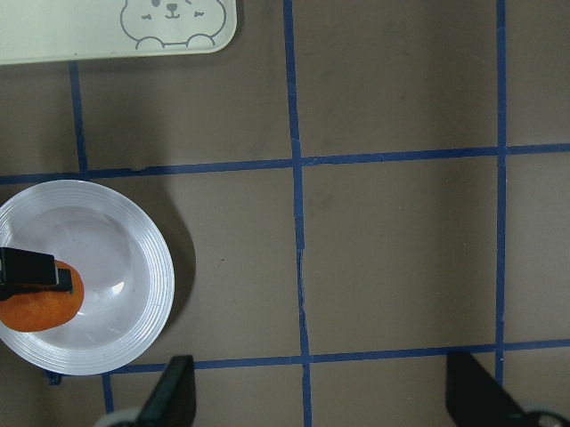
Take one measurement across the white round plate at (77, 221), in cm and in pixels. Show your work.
Actual size ≈ 22.1 cm
Edges: (86, 182), (86, 374)
Apparent size = 374 − 182 = 192 px
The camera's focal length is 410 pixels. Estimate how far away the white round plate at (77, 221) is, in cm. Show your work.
Depth = focal length × actual size ÷ apparent size = 410 × 22.1 ÷ 192 = 47.2 cm
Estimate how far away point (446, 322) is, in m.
0.510
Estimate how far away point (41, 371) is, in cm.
51.0
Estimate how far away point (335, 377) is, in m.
0.516
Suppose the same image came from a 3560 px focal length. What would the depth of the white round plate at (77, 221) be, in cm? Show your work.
Depth = focal length × actual size ÷ apparent size = 3560 × 22.1 ÷ 192 = 409.8 cm
